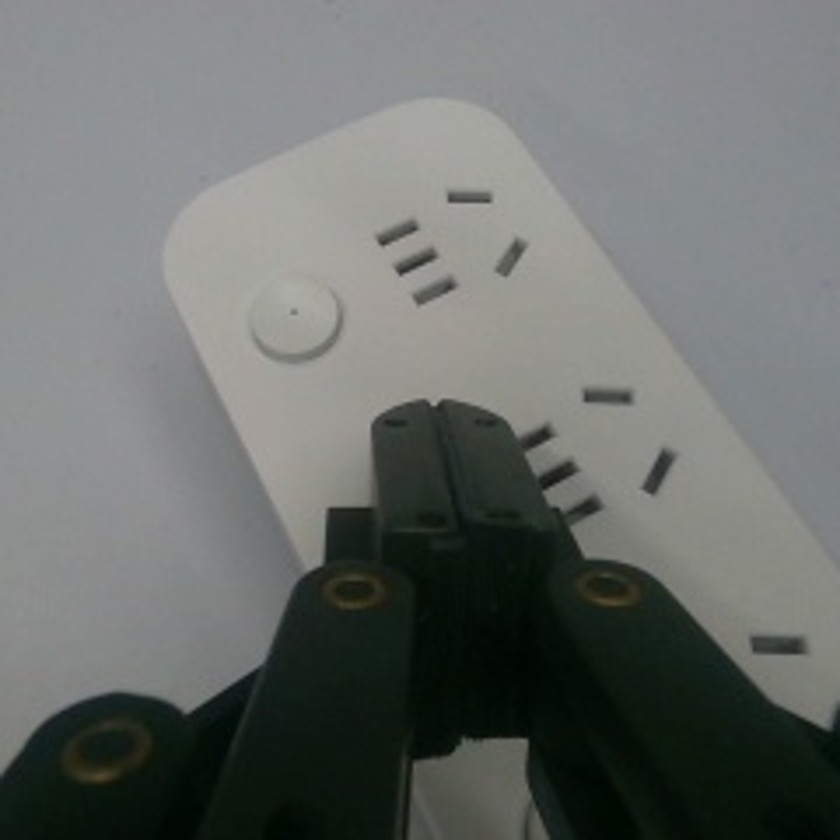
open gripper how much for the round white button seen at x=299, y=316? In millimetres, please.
Close to 14 millimetres.
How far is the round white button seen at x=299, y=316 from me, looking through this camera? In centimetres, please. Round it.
The camera is 12 centimetres from the round white button seen at x=299, y=316.
